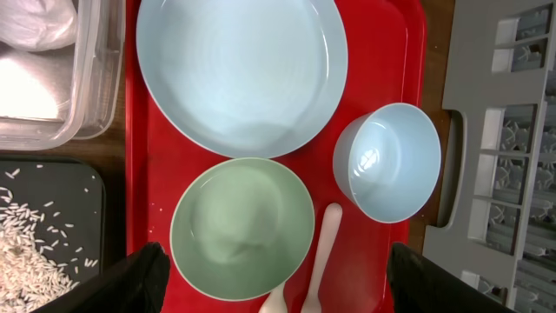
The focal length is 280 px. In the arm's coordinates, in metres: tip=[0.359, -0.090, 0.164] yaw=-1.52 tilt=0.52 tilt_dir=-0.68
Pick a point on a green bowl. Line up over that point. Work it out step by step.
Green bowl: at (241, 229)
Spot straight below the gripper: (210, 181)
Offset right in the image: about 0.030 m
Offset up in the image: about -0.049 m
Image right, in the arm's axes = (cos(yaw), sin(yaw)) = (cos(-1.52), sin(-1.52)) = (0.051, -0.999)
Image up, in the arm's axes = (-sin(yaw), cos(yaw)) = (0.999, 0.051)
Move = offset right * image right + offset up * image up = 0.030 * (0.051, -0.999) + (-0.049) * (0.999, 0.051) = (-0.047, -0.032) m
New position = tip + move = (0.359, -0.090) + (-0.047, -0.032) = (0.312, -0.122) m
Length of the move = sqrt((-0.047)^2 + (-0.032)^2) = 0.057 m
Lined up before the move (within 0.02 m)? 0.057 >= 0.02, so no
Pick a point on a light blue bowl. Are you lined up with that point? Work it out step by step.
Light blue bowl: at (387, 151)
Spot straight below the gripper: (210, 181)
Offset right in the image: about 0.199 m
Offset up in the image: about 0.024 m
Image right, in the arm's axes = (cos(yaw), sin(yaw)) = (cos(-1.52), sin(-1.52)) = (0.051, -0.999)
Image up, in the arm's axes = (-sin(yaw), cos(yaw)) = (0.999, 0.051)
Move = offset right * image right + offset up * image up = 0.199 * (0.051, -0.999) + 0.024 * (0.999, 0.051) = (0.034, -0.198) m
New position = tip + move = (0.359, -0.090) + (0.034, -0.198) = (0.393, -0.288) m
Length of the move = sqrt(0.034^2 + (-0.198)^2) = 0.201 m
Lined up (within 0.02 m)? 0.201 >= 0.02, so no
